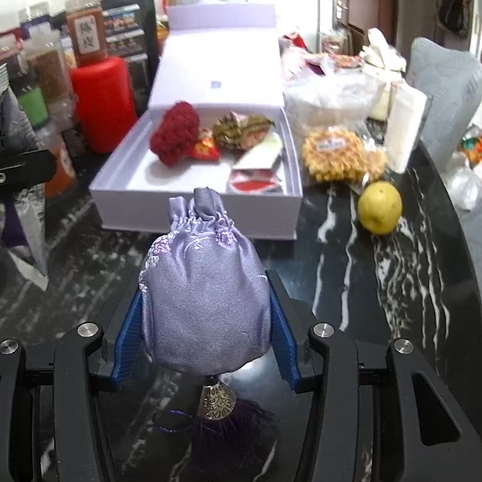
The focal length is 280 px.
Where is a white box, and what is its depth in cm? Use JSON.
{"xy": [220, 62], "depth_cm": 45.7}
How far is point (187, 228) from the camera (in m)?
0.11
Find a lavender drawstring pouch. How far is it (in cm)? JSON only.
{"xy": [203, 281], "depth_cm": 9.2}
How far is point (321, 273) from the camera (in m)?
0.25
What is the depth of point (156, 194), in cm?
27.4
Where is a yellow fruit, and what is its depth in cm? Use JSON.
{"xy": [379, 203], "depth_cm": 24.9}
